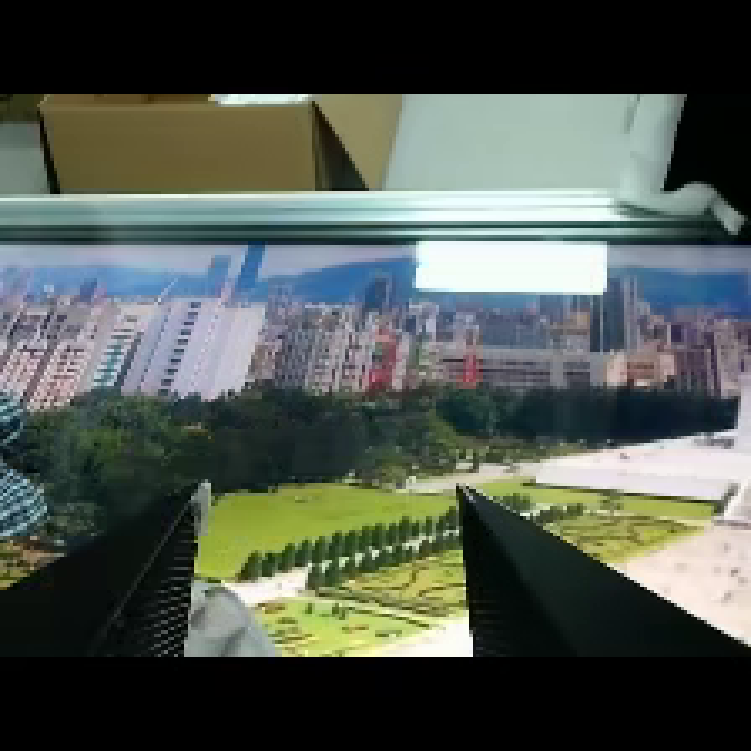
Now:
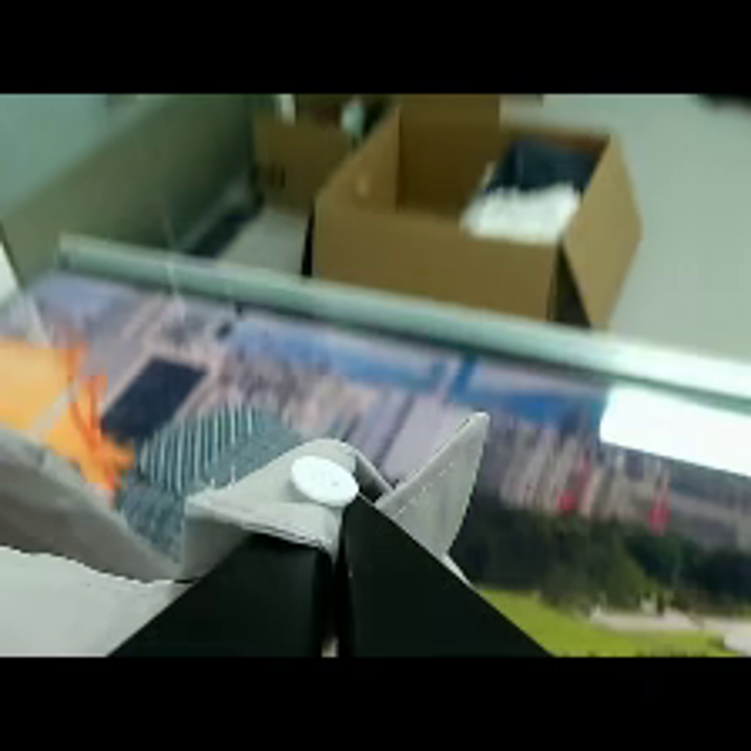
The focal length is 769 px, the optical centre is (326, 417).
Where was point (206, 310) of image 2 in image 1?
out of view
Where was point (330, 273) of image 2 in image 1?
[77, 187]
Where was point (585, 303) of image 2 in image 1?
[356, 165]
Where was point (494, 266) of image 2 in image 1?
[251, 142]
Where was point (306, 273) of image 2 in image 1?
[55, 191]
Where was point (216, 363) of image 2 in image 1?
out of view
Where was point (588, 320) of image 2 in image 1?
[364, 183]
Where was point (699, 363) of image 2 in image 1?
[428, 202]
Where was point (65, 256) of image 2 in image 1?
out of view
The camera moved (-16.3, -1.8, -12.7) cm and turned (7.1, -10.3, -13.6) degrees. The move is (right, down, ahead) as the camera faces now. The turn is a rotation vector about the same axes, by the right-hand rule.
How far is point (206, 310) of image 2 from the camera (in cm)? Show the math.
Same point in image 1: out of view, so can't triangulate
Depth ≈ 126.6 cm
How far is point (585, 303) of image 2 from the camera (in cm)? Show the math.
Same point in image 1: (356, 165)
Lens distortion: small
With the camera's turn undone = (356, 165) rotated by (-7.1, 10.3, 13.6) degrees = (540, 291)
Shift in x = 540 - 585 = -45 px
Pixels from centre = 540 - 326 = 214 px
Depth = (focal length * move right - pixels from centre * move ahead) / shift = (769 * (-16.3) - 214 * (-12.7)) / (-45) = (-12534.7 - (-2717.8)) / (-45) = -9816.9 / (-45) = 218.2 cm
